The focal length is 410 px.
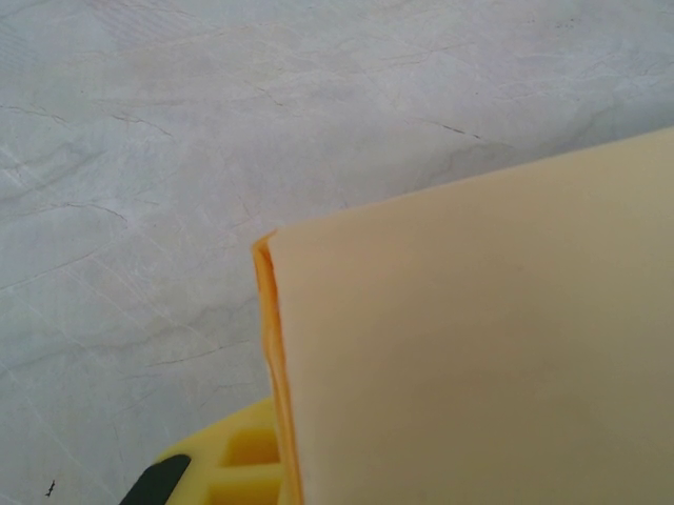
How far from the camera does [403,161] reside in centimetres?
18.3

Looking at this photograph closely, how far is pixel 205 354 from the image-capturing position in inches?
6.17

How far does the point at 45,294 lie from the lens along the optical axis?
0.187 meters

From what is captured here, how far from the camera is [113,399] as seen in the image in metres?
0.155

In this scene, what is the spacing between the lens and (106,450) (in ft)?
0.478

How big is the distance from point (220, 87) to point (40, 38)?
0.622ft

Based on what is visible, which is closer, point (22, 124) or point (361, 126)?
point (361, 126)

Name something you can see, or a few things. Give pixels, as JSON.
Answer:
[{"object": "box", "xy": [474, 347]}]

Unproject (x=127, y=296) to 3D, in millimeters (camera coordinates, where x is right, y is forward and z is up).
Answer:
(-88, 177, -18)

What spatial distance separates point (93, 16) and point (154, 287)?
262 mm

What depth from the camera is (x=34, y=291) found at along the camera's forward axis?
0.620 feet

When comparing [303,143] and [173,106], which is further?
[173,106]

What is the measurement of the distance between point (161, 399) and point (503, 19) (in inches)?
9.60

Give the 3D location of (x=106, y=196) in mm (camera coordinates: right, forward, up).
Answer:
(-115, 211, 30)

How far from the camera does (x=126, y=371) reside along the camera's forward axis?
15.9 centimetres

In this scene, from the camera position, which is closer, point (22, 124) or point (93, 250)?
point (93, 250)

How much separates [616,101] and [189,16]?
266 mm

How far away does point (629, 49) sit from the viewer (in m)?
0.189
